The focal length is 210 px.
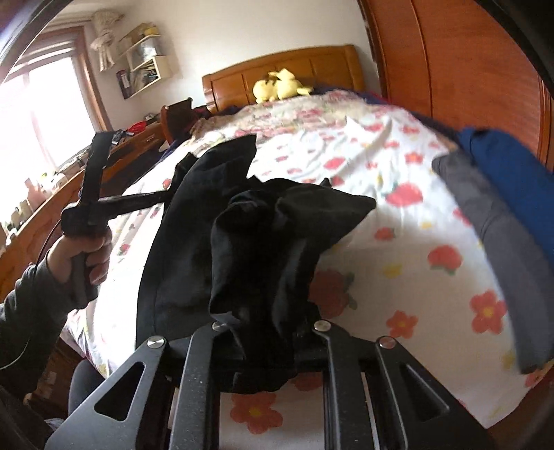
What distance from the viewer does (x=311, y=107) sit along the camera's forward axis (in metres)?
1.166

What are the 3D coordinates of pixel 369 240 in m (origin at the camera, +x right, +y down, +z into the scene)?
(0.143, 0.013, 0.288)

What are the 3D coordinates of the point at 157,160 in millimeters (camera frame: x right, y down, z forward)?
(-973, -602, 1536)

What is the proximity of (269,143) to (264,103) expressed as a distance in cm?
85.9

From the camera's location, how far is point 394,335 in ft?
0.557

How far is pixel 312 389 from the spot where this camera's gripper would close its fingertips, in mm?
115

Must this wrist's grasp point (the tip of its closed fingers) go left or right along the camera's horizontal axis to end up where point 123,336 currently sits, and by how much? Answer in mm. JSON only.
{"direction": "left", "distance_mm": 231}

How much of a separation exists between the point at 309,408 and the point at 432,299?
0.172 meters

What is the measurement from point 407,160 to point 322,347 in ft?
1.557

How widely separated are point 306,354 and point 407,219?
12.08 inches

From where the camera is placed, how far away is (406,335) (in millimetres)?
163

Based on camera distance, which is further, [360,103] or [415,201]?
[360,103]

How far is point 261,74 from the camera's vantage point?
4.668ft

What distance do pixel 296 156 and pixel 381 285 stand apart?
18.70 inches

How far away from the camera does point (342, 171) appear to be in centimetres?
44.8

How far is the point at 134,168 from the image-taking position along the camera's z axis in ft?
4.392

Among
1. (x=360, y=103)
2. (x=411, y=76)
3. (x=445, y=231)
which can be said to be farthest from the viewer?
(x=360, y=103)

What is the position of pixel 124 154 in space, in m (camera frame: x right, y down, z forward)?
(-1.115, -0.577, 1.242)

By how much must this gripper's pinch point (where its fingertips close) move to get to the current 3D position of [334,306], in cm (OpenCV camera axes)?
(7.1, 5.1, 9.7)

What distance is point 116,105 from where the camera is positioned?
1.347 meters

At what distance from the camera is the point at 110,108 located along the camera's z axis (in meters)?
1.286

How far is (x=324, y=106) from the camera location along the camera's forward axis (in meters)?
1.120

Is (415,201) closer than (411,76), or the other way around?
(415,201)

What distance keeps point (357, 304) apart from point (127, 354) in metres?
0.325

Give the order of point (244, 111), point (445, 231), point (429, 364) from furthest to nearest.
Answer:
point (244, 111)
point (445, 231)
point (429, 364)

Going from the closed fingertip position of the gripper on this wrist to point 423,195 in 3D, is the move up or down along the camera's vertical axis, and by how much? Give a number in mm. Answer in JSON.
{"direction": "up", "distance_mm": 99}

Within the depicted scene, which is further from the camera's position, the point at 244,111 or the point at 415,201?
the point at 244,111
